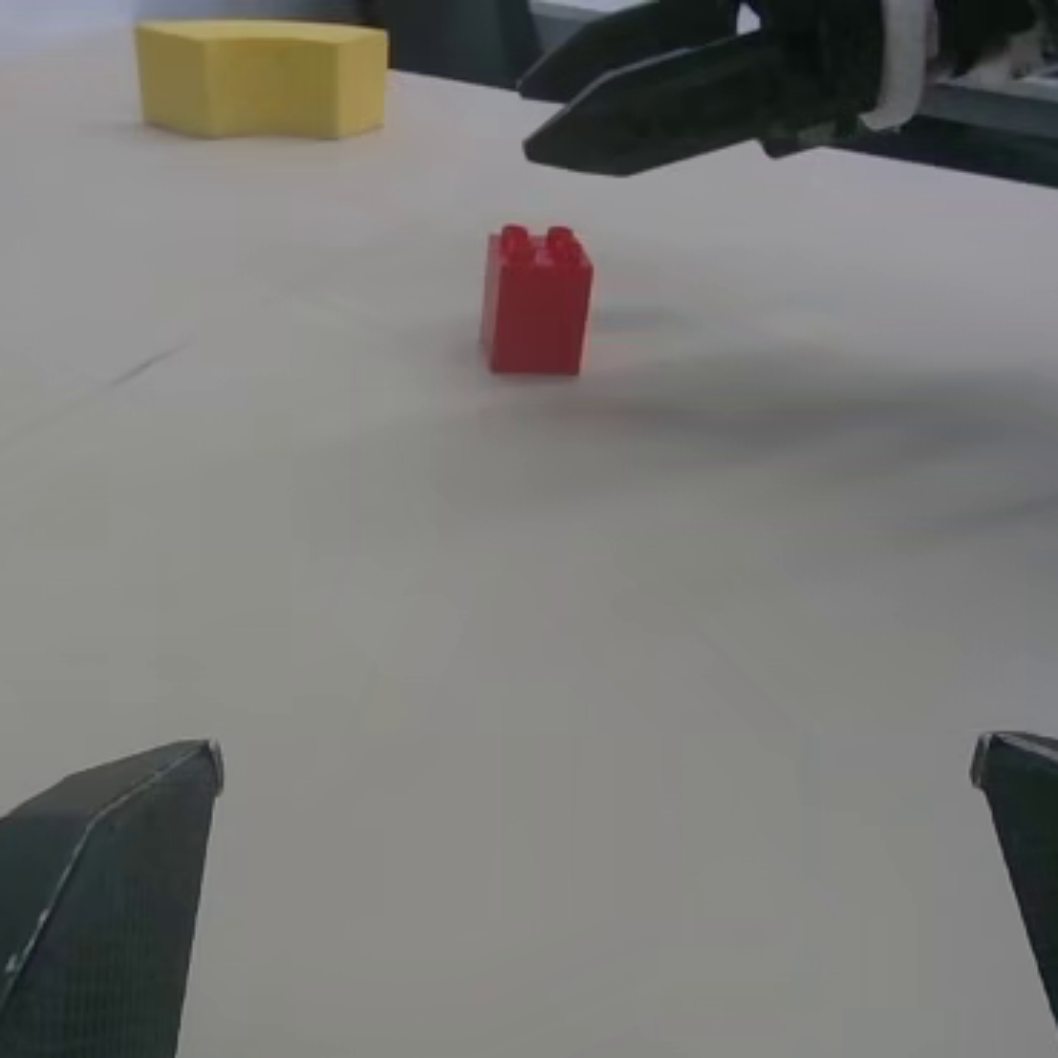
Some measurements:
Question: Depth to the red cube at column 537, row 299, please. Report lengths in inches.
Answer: about 14 inches

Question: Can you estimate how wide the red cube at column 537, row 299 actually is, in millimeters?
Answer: about 33 millimeters

